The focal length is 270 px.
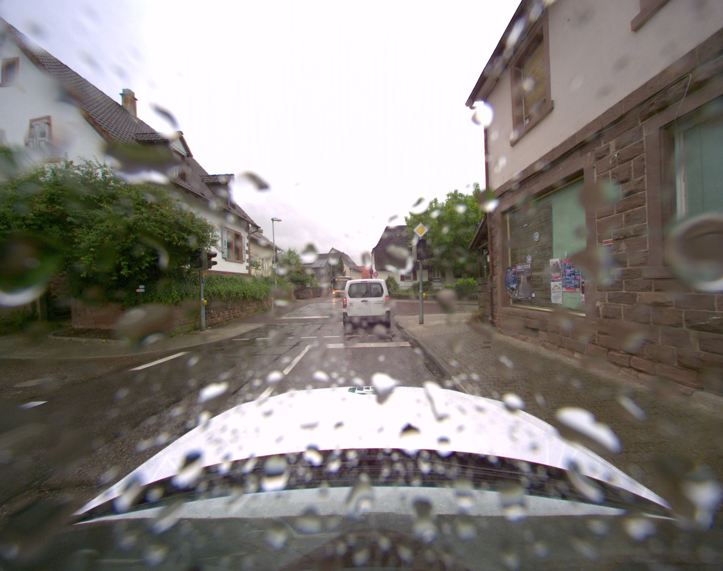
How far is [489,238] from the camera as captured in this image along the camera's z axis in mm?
7375

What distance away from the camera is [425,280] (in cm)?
3431

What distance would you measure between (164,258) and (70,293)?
554 centimetres

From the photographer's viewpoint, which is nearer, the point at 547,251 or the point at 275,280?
the point at 547,251

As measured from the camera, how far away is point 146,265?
25.2 feet

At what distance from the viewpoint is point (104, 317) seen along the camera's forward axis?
29.1 feet

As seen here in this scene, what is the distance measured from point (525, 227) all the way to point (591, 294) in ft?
8.17

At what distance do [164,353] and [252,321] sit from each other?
3879 mm

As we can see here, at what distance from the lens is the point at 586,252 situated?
431cm

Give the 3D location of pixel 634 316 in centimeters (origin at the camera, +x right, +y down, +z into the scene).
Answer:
(349, 42, 353)

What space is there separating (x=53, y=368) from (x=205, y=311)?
4.78 meters

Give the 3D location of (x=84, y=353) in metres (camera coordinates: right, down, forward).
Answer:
(-7.25, 1.75, 6.96)

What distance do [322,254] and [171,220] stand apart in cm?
6002

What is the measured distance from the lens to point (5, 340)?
24.5 ft

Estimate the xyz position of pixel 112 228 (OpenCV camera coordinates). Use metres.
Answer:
(-6.79, -1.45, 7.23)

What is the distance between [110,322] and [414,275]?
29219mm

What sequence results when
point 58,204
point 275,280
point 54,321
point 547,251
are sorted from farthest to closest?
point 275,280 > point 54,321 > point 58,204 > point 547,251

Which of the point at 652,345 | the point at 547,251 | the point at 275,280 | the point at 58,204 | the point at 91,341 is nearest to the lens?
the point at 652,345

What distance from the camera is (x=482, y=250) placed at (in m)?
9.09

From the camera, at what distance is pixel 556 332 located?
5.03m

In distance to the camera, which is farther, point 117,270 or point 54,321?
point 54,321

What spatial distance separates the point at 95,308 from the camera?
887cm

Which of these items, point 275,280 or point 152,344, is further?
point 275,280
